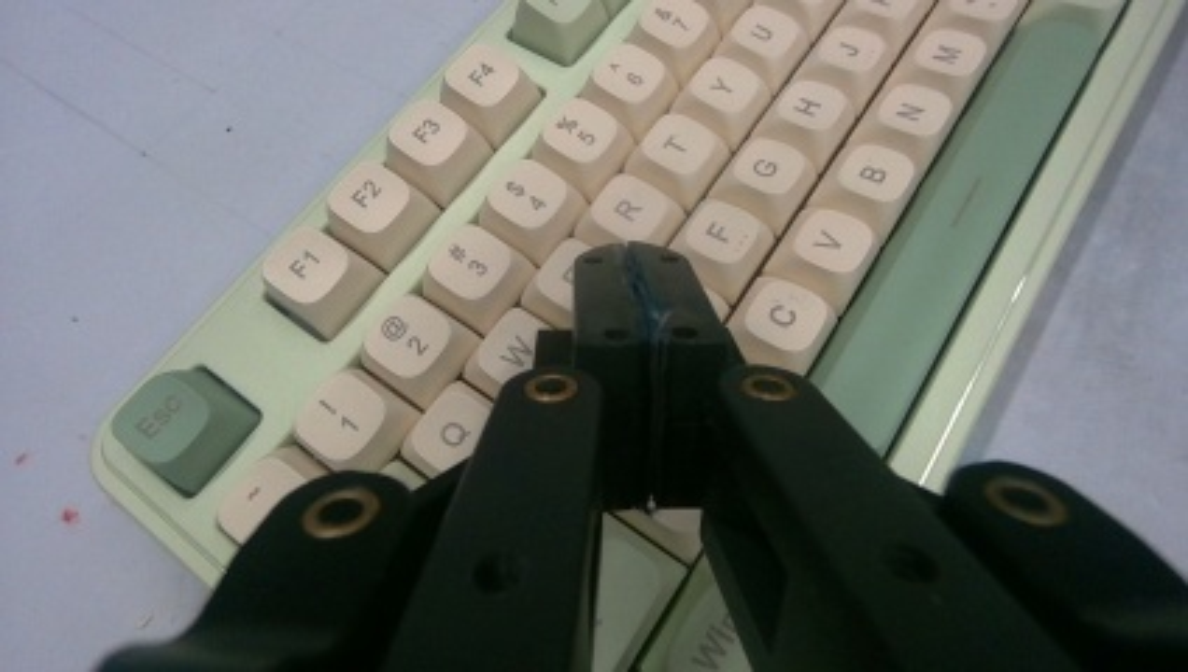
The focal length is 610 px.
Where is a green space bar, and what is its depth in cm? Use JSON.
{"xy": [889, 340], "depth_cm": 11.2}
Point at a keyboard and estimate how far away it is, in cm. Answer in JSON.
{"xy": [853, 147], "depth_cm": 13.1}
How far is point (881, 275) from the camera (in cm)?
11.8
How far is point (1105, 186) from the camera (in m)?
0.149
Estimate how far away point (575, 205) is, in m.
0.128
